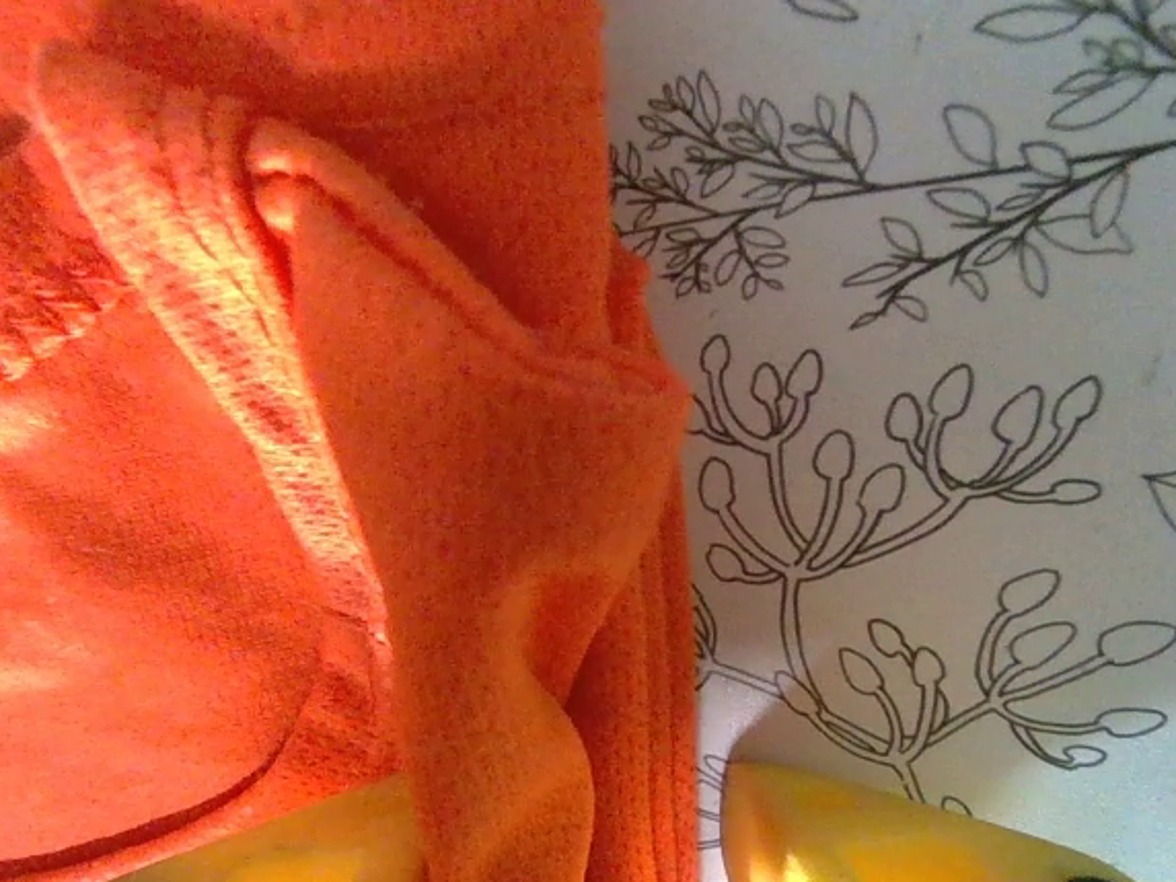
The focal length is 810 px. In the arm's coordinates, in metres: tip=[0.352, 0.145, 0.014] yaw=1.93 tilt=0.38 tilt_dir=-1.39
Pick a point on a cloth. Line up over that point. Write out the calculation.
Cloth: pixel (243, 381)
Going straight down, the gripper lands at: (604, 798)
Gap right in the image ≈ -0.035 m
Gap up in the image ≈ 0.048 m
Image right, in the arm's axes = (cos(yaw), sin(yaw)) = (cos(1.93), sin(1.93)) = (-0.352, 0.936)
Image up, in the arm's axes = (-sin(yaw), cos(yaw)) = (-0.936, -0.352)
Move = gap right * image right + gap up * image up = -0.035 * (-0.352, 0.936) + 0.048 * (-0.936, -0.352) = (-0.033, -0.050) m
New position = tip + move = (0.352, 0.145) + (-0.033, -0.050) = (0.319, 0.095) m
Distance to move = sqrt((-0.033)^2 + (-0.050)^2) = 0.060 m
Lined up already (within 0.02 m)? 0.060 >= 0.02, so no
